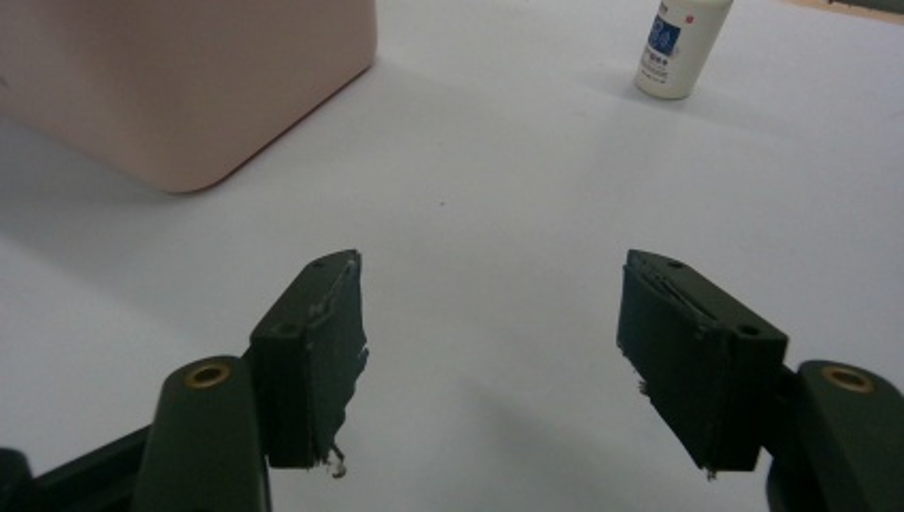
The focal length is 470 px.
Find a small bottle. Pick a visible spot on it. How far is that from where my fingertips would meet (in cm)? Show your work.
Where the fingertips would meet: at (487, 282), depth ≈ 11.2 cm
Small bottle: at (685, 45), depth ≈ 22.2 cm
Ahead = object depth − fingertip depth = 22.2 − 11.2 = 11.0 cm
Right of the fingertips ≈ 10.4 cm
Down from the fingertips ≈ -10.8 cm
Total distance = √(ahead² + right² + down²) = √(11.0² + 10.4² + (-10.8)²) = 18.6 cm
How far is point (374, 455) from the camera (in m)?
0.131
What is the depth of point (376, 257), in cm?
17.5
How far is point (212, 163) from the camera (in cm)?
18.5
